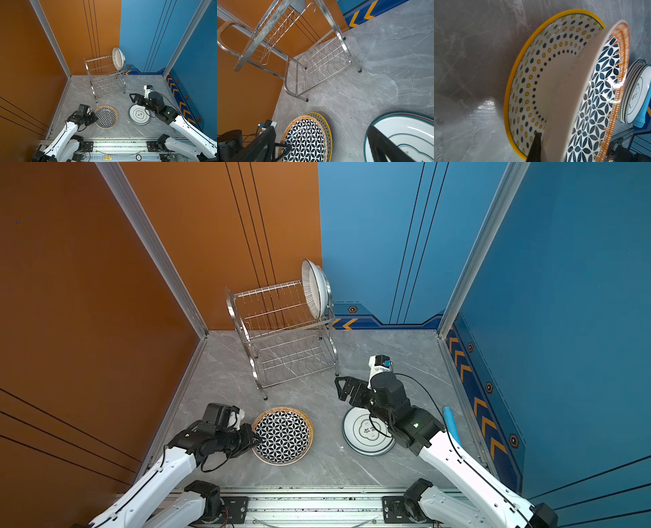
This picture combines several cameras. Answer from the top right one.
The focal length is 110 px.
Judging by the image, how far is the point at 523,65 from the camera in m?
0.111

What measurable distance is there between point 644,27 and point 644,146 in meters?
0.641

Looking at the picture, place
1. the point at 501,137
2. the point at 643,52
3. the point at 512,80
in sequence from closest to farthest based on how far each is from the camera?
the point at 512,80, the point at 501,137, the point at 643,52

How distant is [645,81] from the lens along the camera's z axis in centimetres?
34.2

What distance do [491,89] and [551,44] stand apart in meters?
0.088

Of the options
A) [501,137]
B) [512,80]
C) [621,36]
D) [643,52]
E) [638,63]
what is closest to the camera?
[512,80]

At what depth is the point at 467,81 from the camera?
0.353ft

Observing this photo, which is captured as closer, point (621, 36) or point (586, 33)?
point (621, 36)

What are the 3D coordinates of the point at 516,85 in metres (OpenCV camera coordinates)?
(-0.027, 0.004, 0.113)

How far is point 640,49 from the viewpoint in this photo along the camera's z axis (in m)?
0.361

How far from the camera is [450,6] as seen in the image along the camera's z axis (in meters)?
0.087

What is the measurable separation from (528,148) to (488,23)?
5.53 inches

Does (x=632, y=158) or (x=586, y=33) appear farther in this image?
(x=632, y=158)

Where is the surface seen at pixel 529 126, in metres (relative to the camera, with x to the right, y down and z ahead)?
(-0.018, 0.059, 0.148)

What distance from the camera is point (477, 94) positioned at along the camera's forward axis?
0.379 ft

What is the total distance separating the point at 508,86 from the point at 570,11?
0.308ft

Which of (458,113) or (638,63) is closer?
(458,113)

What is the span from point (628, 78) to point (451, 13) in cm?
35.9

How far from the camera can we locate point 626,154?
40.3 centimetres

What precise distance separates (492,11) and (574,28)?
99 mm

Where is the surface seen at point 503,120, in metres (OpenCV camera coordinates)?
(-0.050, 0.048, 0.140)

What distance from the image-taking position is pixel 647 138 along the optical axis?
1.948ft

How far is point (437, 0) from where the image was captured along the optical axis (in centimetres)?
8.3
